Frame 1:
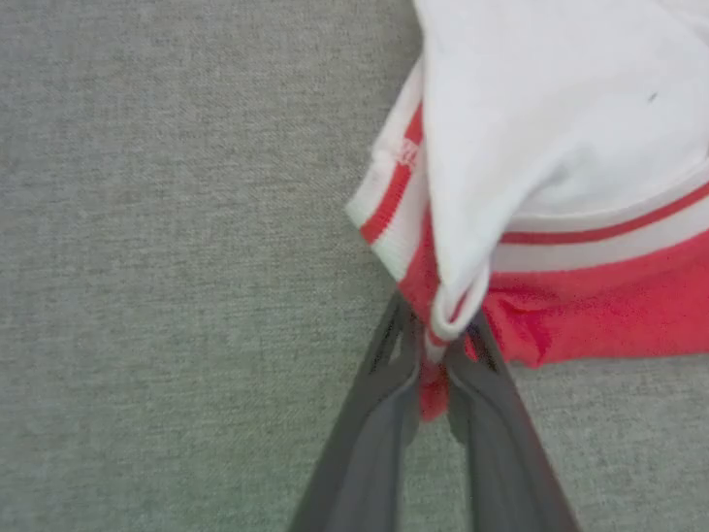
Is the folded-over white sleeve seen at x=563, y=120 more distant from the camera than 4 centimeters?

yes

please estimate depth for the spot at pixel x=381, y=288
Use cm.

12.0

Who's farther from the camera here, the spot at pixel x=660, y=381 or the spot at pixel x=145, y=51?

spot at pixel x=145, y=51

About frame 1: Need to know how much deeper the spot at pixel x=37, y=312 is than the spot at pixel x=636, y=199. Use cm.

2.7

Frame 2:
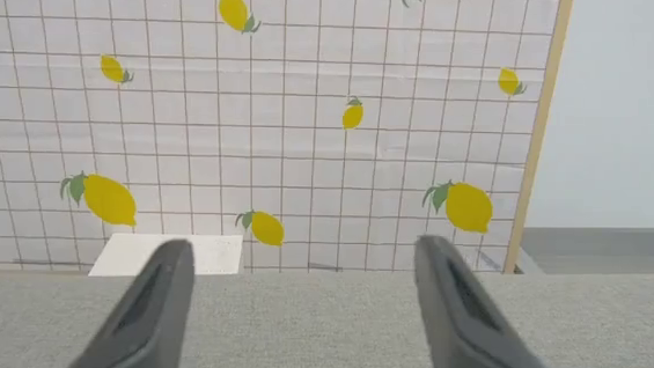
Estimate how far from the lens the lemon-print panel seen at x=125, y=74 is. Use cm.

81.1

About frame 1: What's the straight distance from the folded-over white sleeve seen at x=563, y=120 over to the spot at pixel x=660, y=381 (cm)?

7.2

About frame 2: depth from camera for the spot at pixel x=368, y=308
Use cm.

38.3

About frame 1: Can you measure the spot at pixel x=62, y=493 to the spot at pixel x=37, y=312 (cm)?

4.3

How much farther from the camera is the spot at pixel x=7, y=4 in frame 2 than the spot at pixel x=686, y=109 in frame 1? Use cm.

65.9

